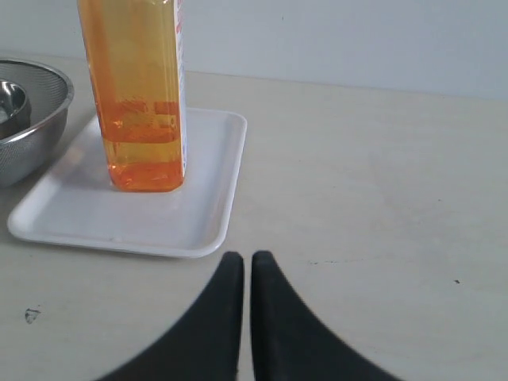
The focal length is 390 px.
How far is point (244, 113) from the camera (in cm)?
54.5
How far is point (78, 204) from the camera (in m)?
0.375
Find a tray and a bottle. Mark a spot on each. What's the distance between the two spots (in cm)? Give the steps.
Tray: at (75, 208), depth ≈ 37.1 cm
Bottle: at (131, 36), depth ≈ 30.0 cm
Difference in the image plane ≈ 15.7 cm
Depth difference = 37.1 − 30.0 = 7.1 cm
Total distance = √(difference in the image plane² + depth difference²) = √(15.7² + 7.1²) = 17.2 cm
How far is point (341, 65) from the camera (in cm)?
62.0
